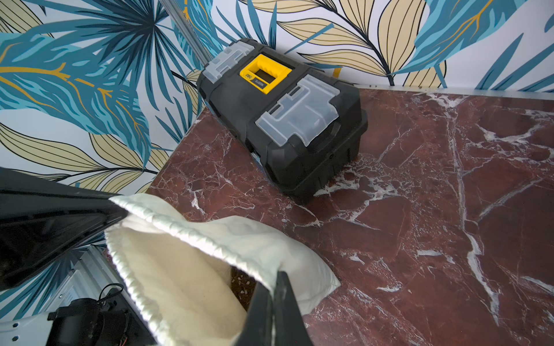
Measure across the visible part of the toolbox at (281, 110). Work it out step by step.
True size ≈ 18.5 cm
Edge pixels: (244, 145), (323, 73)
Size in the image = √((323 - 244)² + (145 - 73)²) = 107 px
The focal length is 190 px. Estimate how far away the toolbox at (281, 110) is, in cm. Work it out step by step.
Depth = focal length · true size / size in the image = 190 · 18.5 / 107 = 32.9 cm
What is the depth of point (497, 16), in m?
0.34
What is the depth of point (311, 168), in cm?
34.2
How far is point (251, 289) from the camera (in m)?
0.28
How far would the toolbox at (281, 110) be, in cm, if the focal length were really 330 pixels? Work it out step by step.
Depth = focal length · true size / size in the image = 330 · 18.5 / 107 = 57.1 cm
